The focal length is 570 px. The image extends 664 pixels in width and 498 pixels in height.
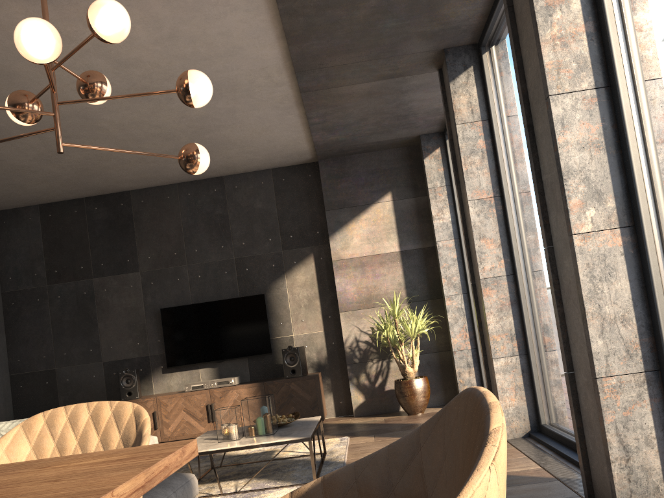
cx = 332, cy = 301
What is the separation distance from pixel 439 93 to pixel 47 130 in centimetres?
350

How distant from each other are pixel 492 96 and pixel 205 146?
2.97 m

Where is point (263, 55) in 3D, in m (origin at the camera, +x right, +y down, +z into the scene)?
(-0.51, -1.82, 4.24)

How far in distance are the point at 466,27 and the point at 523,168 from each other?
3.85 ft

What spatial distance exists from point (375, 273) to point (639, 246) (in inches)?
169

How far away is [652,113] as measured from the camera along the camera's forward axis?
2200 mm

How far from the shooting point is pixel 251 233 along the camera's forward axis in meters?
6.90

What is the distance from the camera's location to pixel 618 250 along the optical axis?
2.38 m

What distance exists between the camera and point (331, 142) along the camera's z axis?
6.16m

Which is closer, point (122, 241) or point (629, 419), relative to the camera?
point (629, 419)

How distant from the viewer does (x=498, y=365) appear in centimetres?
425

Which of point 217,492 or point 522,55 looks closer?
point 522,55

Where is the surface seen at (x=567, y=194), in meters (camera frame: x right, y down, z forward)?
(0.99, -0.45, 2.40)

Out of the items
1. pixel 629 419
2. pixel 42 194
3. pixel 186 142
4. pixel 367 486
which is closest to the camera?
pixel 367 486

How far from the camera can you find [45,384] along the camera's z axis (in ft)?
22.7

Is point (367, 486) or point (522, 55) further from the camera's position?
point (522, 55)

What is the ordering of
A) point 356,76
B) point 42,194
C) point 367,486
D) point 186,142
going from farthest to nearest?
point 42,194 > point 186,142 > point 356,76 > point 367,486

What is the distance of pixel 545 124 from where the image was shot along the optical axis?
2597 millimetres

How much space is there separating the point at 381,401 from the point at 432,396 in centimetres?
58

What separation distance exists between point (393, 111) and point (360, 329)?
2410 mm

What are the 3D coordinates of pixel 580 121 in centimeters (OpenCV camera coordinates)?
(105, -76, 241)

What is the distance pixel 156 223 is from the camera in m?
6.97

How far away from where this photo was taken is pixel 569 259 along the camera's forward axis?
255cm
